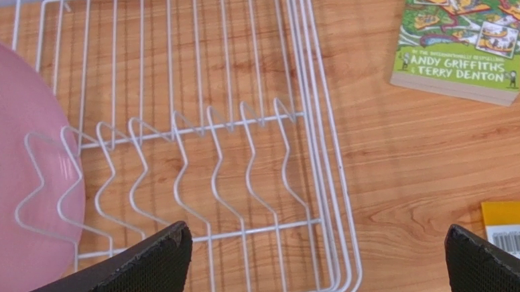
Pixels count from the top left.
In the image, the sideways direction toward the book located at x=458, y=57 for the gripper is right.
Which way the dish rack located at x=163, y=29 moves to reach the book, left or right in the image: right.
